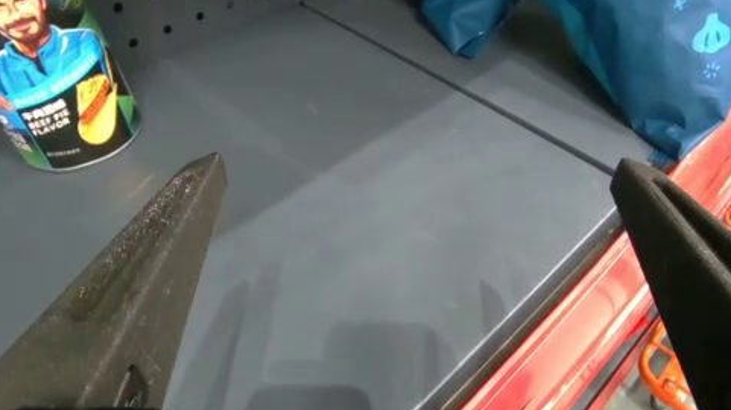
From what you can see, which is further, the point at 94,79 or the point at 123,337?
the point at 94,79

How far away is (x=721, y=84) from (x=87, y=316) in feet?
1.022

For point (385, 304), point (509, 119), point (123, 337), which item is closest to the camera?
point (123, 337)

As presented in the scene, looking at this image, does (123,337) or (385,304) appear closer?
(123,337)

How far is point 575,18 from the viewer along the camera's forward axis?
0.974 feet

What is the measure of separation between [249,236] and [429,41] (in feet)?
0.658

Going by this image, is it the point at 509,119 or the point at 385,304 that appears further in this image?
the point at 509,119

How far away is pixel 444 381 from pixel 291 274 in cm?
8.5

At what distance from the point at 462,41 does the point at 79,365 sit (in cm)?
32.8

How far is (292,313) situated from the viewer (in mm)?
223

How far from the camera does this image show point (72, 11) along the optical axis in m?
0.260

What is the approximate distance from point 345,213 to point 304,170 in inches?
1.50

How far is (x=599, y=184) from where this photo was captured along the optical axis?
27.0 cm

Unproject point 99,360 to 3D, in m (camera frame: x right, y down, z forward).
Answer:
(-0.039, 0.023, 0.073)

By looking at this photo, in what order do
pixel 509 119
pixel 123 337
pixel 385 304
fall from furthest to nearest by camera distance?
pixel 509 119 → pixel 385 304 → pixel 123 337

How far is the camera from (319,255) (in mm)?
242

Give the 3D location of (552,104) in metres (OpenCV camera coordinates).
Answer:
(0.120, -0.065, 0.313)

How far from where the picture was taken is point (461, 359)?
20.9cm

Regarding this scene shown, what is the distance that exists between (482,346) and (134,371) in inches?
6.31

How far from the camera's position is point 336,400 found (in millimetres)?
199

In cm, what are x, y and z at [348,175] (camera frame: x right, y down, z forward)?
(-0.9, -1.6, 27.5)

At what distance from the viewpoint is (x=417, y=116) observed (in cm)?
30.6

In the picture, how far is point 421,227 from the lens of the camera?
0.253 meters
